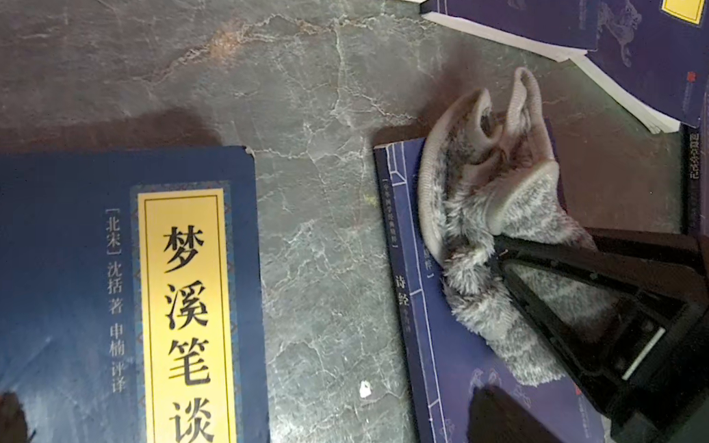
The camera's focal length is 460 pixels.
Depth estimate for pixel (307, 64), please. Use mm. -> 209 mm
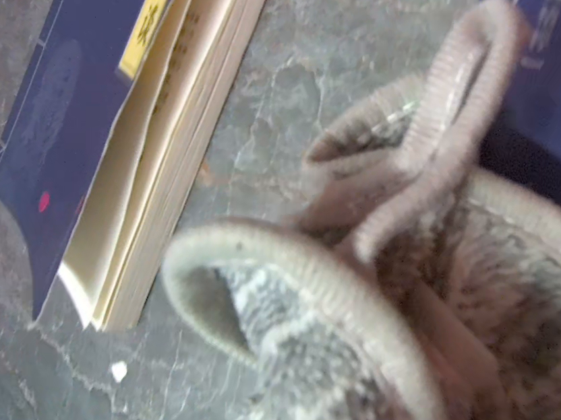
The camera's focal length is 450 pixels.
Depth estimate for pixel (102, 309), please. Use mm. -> 186 mm
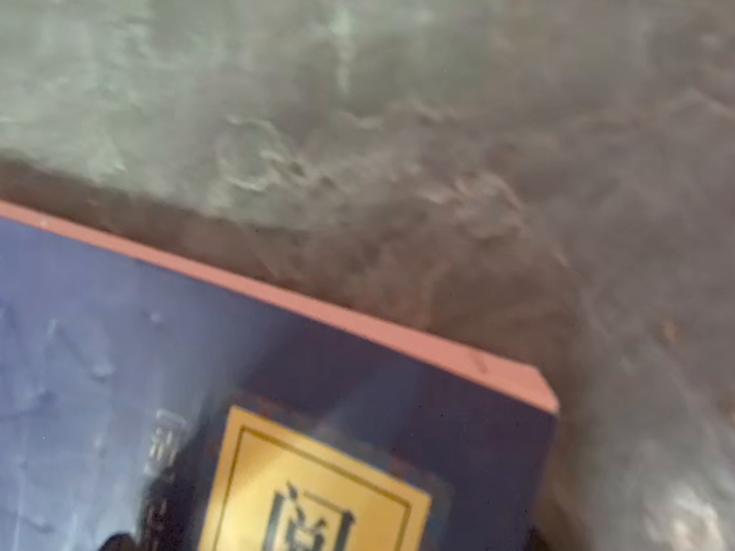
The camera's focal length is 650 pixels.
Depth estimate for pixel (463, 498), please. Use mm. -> 91 mm
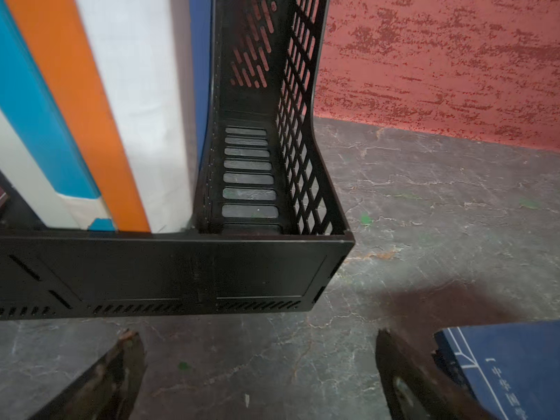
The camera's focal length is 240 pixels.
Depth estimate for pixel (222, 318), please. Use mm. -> 172 mm
